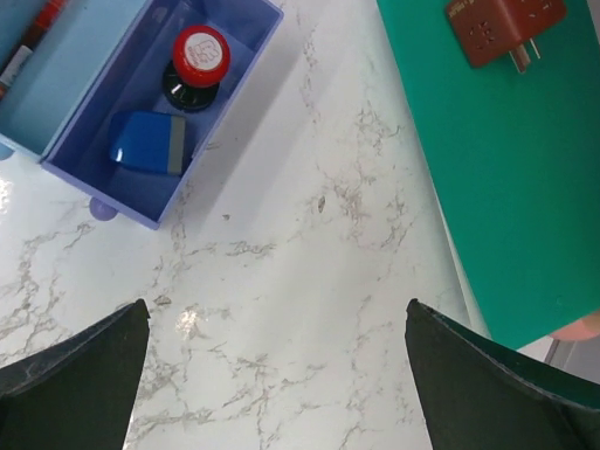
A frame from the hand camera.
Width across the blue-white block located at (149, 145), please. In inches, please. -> 2.0 in.
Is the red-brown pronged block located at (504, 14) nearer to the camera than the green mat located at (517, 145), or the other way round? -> The red-brown pronged block.
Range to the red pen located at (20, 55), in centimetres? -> 31.4 cm.
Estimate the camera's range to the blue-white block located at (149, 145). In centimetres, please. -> 32.1 cm.
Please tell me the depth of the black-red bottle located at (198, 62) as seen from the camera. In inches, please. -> 11.5 in.
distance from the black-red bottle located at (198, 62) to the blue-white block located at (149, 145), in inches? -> 2.7 in.
